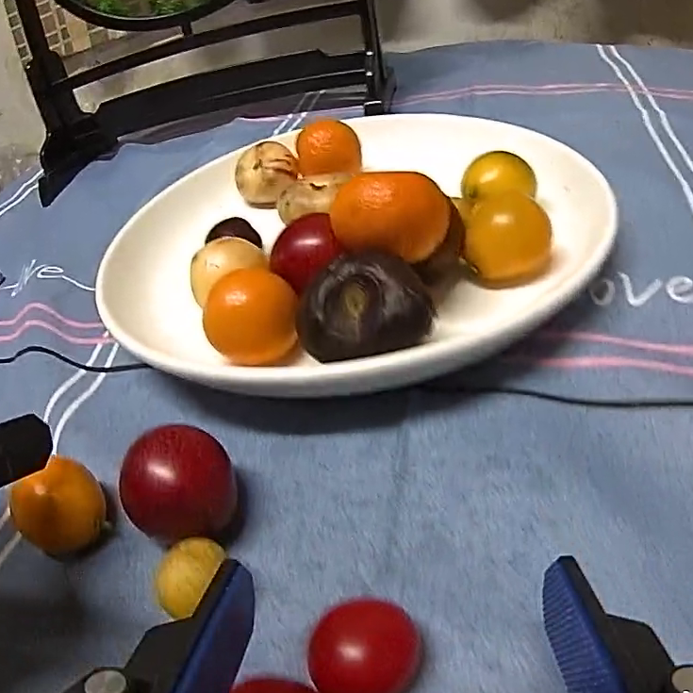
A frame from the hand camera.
Operator: Can you tell me if the white plate seen at [145, 302] is right or left of the big orange seen at [397, 213] in this shot?
Robot: left
Operator: Is the white plate seen at [145, 302] supposed to come closer to the camera or go farther from the camera to get to the glossy red tomato seen at [365, 642]?
Robot: closer
Operator: Assuming the small red fruit seen at [307, 242] stays put, should the glossy red tomato seen at [365, 642] be carried down or up in the picture to reach it?
Robot: up
Operator: width of the big orange seen at [397, 213] more than 3 centimetres? Write 1 for yes and 0 for no.
Robot: 1
Operator: So to get the big orange seen at [397, 213] to the glossy red tomato seen at [365, 642], are we moving it closer to the camera or farther from the camera?
Robot: closer
Operator: Picture-wise, does getting the glossy red tomato seen at [365, 642] to the white plate seen at [145, 302] require moving it down or up?
Robot: up
Operator: If the white plate seen at [145, 302] stays put, which way does the small red fruit seen at [307, 242] go to reach it, right or left?
Robot: left
